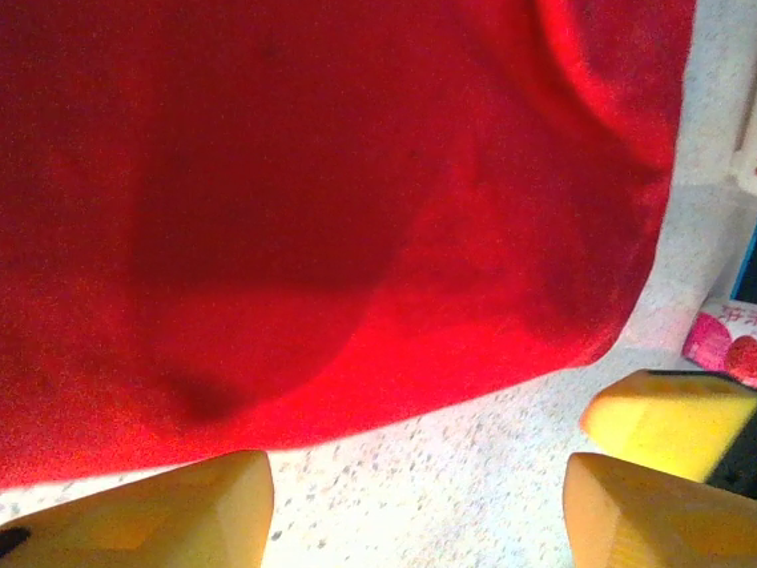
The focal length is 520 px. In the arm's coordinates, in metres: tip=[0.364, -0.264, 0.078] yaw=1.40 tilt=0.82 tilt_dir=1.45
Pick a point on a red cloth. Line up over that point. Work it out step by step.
Red cloth: pixel (298, 210)
Spot straight below the gripper: (250, 361)
Error right in the picture ~ 0.018 m
Error up in the picture ~ 0.036 m
Picture right, in the arm's axes = (cos(yaw), sin(yaw)) = (cos(1.40), sin(1.40)) = (0.170, 0.985)
Picture up, in the arm's axes = (-sin(yaw), cos(yaw)) = (-0.985, 0.170)
Move = error right * picture right + error up * picture up = 0.018 * (0.170, 0.985) + 0.036 * (-0.985, 0.170) = (-0.032, 0.024) m
New position = tip + move = (0.364, -0.264) + (-0.032, 0.024) = (0.332, -0.240) m
Length of the move = sqrt((-0.032)**2 + 0.024**2) = 0.040 m
Lined up to begin with (within 0.02 m)? 0.040 >= 0.02, so no
